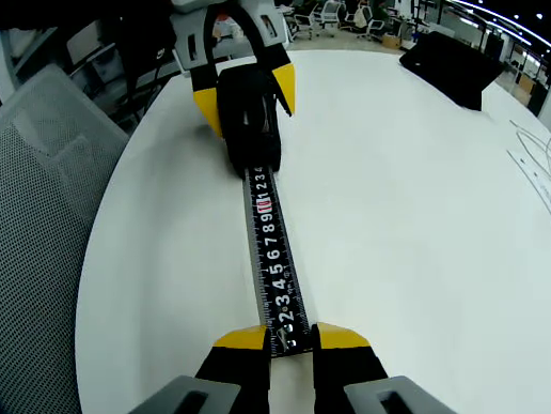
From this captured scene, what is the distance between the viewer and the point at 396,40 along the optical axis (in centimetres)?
297.9

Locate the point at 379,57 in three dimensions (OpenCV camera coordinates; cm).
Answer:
(25.3, -37.9, 43.3)

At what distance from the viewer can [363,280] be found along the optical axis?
0.13 m

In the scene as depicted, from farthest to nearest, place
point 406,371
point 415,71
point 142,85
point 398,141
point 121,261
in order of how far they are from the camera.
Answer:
point 142,85 → point 415,71 → point 398,141 → point 121,261 → point 406,371

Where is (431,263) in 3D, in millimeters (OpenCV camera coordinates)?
(112, 39, 132)

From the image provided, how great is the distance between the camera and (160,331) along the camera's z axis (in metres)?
0.12

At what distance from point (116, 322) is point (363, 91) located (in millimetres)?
403

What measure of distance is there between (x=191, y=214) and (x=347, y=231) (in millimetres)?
124

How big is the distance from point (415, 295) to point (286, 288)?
87 millimetres

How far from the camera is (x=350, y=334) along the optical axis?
82 millimetres

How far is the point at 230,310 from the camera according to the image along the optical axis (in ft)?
0.43

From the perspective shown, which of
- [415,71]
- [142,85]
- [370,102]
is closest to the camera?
[370,102]

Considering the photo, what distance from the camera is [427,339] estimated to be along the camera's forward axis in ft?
0.33

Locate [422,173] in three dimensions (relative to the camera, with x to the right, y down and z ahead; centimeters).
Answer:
(14.0, -3.4, 18.4)

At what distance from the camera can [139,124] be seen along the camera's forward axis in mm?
314

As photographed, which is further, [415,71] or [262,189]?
[415,71]

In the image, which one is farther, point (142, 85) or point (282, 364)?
point (142, 85)

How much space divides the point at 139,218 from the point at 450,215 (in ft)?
0.92

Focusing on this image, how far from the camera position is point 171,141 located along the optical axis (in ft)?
0.84

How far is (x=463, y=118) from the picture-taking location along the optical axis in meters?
0.26

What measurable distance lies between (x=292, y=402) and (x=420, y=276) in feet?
0.38

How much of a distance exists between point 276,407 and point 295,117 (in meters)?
0.27

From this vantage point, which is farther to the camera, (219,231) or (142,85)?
(142,85)
